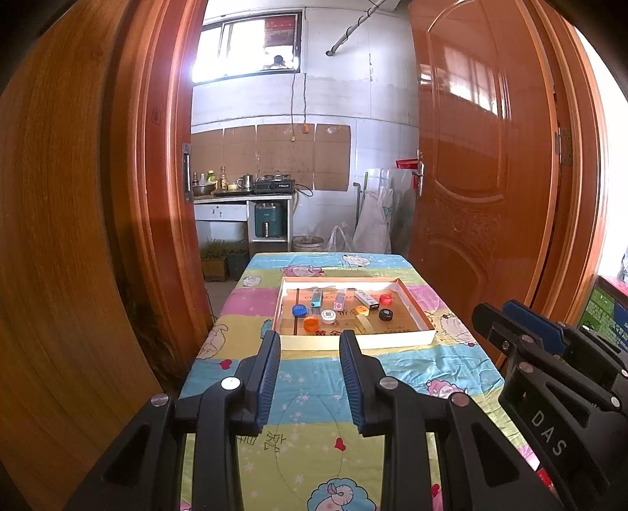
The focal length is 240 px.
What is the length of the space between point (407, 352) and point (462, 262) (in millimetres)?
610

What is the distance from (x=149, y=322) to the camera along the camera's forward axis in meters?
0.30

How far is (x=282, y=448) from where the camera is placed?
0.23 m

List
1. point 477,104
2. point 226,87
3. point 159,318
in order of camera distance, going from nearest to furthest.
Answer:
1. point 159,318
2. point 477,104
3. point 226,87

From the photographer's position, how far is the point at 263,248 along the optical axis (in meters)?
2.01

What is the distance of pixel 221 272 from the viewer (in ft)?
6.59

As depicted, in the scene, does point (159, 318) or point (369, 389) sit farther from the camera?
point (159, 318)

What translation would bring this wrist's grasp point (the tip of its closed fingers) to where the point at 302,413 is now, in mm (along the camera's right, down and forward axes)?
(-12, 151, 157)

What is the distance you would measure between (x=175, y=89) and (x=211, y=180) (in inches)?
83.73

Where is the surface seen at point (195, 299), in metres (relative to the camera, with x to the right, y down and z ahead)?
(-0.204, 0.044, 0.388)

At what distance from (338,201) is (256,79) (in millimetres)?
1538

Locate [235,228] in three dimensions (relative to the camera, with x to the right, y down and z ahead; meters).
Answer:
(-0.701, -0.426, 2.119)

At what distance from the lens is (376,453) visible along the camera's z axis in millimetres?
225

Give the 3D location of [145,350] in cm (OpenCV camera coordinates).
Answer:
(-22.5, 10.3, 25.9)

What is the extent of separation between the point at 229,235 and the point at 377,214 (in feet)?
4.42

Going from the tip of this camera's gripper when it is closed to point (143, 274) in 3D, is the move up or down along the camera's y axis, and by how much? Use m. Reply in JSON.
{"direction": "up", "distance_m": 0.036}

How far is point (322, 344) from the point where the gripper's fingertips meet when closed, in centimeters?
28.2

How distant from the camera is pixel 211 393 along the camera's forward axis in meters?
0.07

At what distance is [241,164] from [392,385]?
2.41 m

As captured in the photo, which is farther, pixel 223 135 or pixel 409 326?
pixel 223 135

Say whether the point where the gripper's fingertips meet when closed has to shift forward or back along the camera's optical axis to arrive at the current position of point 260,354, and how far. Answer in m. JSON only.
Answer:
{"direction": "back", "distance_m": 0.033}

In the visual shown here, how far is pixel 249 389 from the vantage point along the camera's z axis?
76 mm

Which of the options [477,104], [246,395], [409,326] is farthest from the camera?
[477,104]

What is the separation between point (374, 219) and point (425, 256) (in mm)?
593

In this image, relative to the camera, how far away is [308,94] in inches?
72.09

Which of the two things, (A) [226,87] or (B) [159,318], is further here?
(A) [226,87]

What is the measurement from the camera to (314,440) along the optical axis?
0.25 metres
